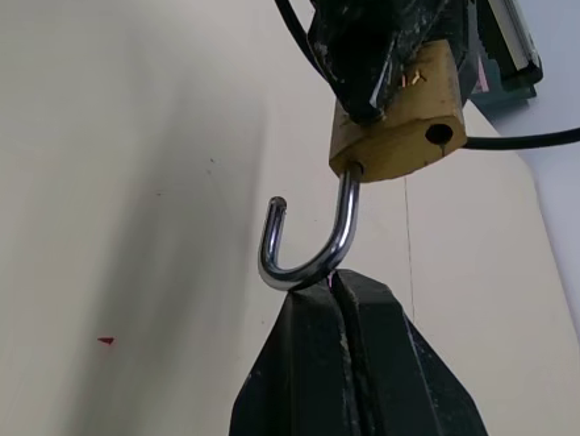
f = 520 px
What is the distance between the camera and the surface at 109,398 in millimeters? Just the number. -> 200
Camera distance of the surface at 551,294 in millimeters? Just the number. -> 665
Give me the depth of the surface at 363,57. Use millimeters. Just the number. -> 101
Tell me the distance from the viewpoint to the surface at 151,430. Use millimeters. Just the number. -> 206
Looking at this photo, what's the depth of the surface at 58,411 in millimeters? Just the number. -> 184
Quick check: how far is the surface at 109,398 from the surface at 363,57 in millimeters? Just the number. -> 166
In three-dimensional space, how far apart are the surface at 551,294 and the surface at 151,430 in millimeters? Just the number. -> 604
The surface at 142,324 vs the surface at 450,123: how much deeper into the scene is the first in millimeters? Just the number. -> 124
